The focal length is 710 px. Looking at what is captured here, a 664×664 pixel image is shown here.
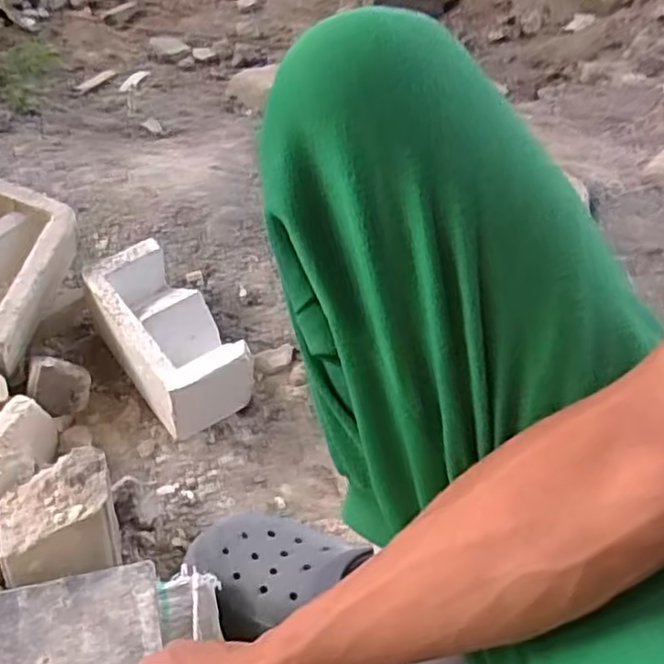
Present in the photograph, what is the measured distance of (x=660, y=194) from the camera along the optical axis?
1.006 metres

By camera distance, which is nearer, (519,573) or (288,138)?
(519,573)

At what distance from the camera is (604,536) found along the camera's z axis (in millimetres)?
338

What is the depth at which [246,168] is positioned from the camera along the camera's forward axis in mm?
1071

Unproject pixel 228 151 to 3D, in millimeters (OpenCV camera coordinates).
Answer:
(-174, -280, 1117)

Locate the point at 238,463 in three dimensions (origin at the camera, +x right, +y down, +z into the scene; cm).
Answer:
(-10.6, 14.1, 74.0)

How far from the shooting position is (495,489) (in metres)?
0.363

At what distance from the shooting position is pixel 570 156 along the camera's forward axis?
1.137m

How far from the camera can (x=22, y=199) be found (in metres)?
0.747

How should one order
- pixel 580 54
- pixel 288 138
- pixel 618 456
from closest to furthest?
1. pixel 618 456
2. pixel 288 138
3. pixel 580 54

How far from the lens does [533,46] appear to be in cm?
162.7

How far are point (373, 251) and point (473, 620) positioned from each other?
0.192 m

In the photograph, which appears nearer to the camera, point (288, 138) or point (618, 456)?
point (618, 456)

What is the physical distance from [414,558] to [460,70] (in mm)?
260

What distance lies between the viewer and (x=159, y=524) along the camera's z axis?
679 mm

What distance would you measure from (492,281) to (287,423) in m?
0.432

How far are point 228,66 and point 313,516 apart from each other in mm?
1268

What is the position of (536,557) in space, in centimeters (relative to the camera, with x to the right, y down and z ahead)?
(8.9, 10.6, 34.8)

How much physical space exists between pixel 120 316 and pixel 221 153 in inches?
18.17

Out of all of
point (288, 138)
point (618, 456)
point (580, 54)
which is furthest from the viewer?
point (580, 54)

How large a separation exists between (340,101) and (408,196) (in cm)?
6.1

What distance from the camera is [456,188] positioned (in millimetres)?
387
